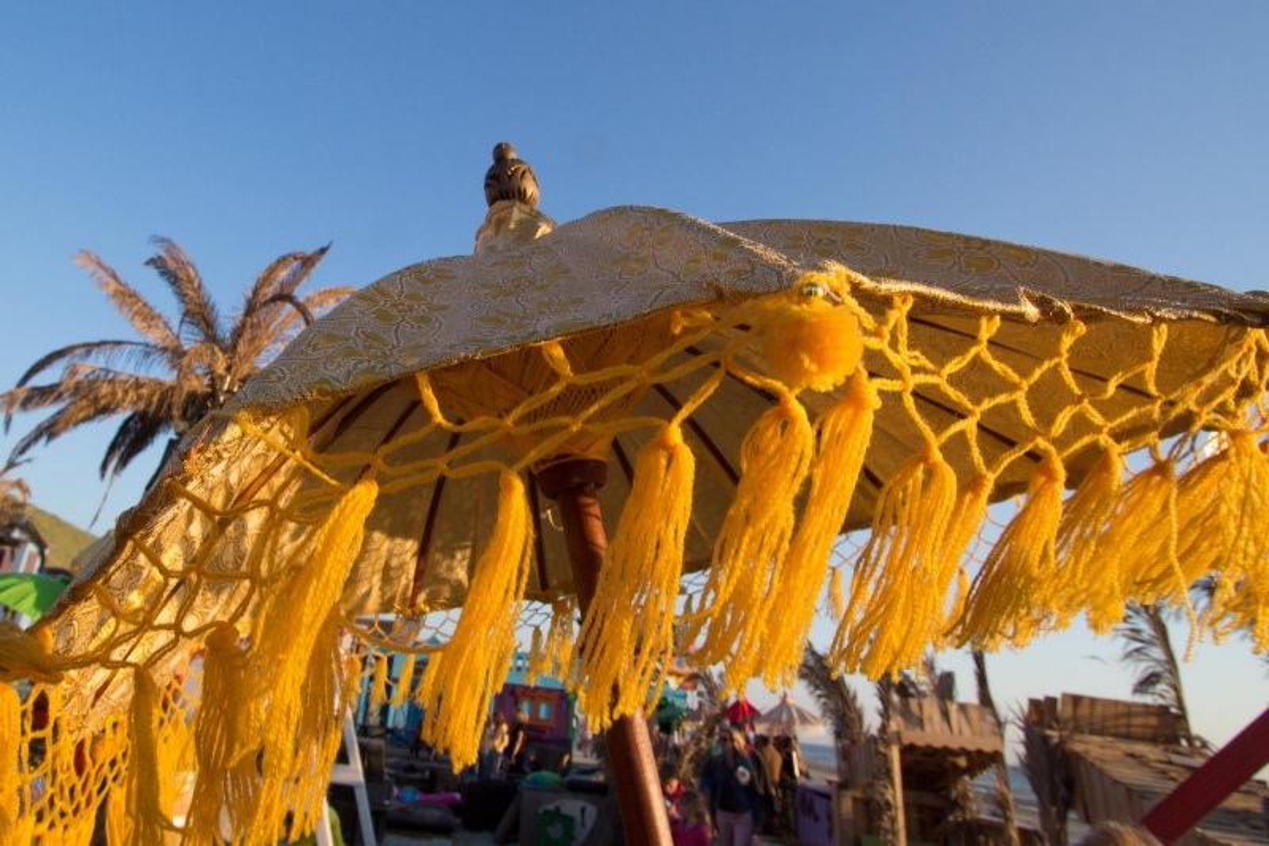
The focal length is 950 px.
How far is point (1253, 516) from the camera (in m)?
0.69
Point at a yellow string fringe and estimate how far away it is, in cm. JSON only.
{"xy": [638, 588], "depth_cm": 57.6}
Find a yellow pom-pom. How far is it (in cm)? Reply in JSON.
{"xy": [809, 338], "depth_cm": 51.4}
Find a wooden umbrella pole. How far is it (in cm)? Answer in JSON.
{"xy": [586, 576], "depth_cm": 81.4}
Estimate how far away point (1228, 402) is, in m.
0.74
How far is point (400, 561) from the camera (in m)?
1.08
